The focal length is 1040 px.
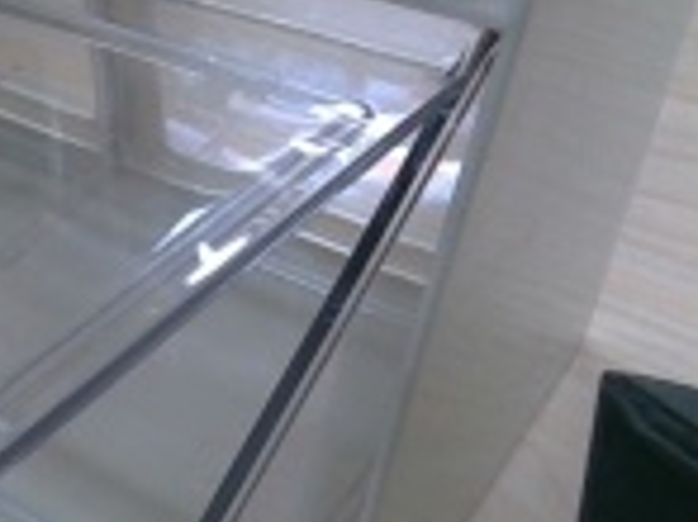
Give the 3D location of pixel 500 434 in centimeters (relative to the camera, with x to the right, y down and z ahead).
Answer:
(2.8, 3.4, 21.2)

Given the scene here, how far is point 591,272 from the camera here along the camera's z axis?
0.752 ft

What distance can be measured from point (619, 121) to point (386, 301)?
0.069m

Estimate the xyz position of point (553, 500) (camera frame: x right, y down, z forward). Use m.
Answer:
(0.041, 0.051, 0.229)

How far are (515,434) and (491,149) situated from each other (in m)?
0.111

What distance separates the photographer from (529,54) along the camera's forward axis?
0.414ft

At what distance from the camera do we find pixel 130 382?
0.800 feet

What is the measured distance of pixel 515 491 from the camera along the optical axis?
0.230 m

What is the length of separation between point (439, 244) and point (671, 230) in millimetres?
181

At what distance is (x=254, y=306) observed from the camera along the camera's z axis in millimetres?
265

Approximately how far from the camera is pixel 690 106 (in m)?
0.341

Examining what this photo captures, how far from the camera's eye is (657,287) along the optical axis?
0.921 ft

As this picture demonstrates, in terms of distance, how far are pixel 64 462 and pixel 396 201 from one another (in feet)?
0.440

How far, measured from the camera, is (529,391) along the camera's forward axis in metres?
0.220

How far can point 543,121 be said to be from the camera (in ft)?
0.475

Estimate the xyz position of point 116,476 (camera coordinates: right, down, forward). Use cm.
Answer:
(-5.1, 4.8, 22.3)
